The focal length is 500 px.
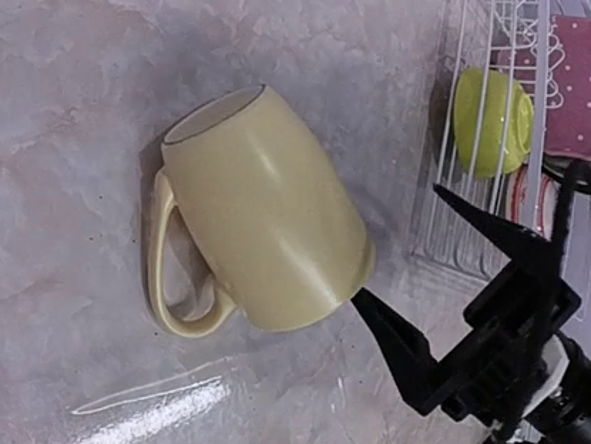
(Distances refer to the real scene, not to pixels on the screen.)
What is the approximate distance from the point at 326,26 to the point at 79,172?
8.08 inches

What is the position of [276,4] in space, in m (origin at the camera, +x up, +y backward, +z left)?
(0.138, -0.301, 0.013)

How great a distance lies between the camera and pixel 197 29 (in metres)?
0.259

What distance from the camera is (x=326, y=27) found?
0.337m

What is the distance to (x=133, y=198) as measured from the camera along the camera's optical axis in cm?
24.0

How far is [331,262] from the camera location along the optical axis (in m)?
0.232

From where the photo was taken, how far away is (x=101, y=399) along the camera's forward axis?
0.229 m

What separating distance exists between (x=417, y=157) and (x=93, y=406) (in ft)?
1.097

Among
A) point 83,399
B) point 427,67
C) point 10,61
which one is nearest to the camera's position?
point 10,61

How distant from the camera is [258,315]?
241 millimetres

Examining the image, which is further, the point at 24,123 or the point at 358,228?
the point at 358,228

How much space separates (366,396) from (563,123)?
0.373 metres

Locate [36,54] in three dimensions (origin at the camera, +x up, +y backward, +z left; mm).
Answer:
(75, -196, 115)

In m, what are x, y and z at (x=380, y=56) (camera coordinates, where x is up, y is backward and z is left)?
(0.134, -0.388, -0.068)

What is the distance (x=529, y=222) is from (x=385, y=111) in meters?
0.144

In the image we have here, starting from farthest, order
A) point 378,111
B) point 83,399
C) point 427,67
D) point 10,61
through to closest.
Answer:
point 427,67 → point 378,111 → point 83,399 → point 10,61

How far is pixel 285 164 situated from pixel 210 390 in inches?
5.71

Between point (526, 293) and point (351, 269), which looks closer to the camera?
point (351, 269)

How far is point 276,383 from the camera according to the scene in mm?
320

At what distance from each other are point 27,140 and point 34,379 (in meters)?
0.107

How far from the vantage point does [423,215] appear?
0.450m

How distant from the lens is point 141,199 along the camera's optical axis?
0.796ft

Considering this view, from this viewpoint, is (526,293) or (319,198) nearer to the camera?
(319,198)
